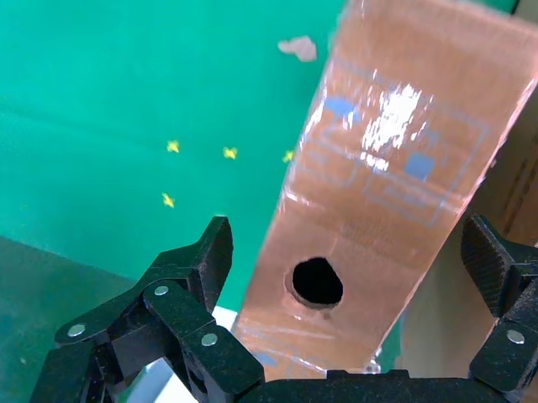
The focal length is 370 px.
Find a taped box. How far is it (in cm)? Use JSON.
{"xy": [436, 63], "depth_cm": 9.4}
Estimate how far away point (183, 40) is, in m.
0.33
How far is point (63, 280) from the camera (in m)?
0.50
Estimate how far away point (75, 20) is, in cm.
34.3
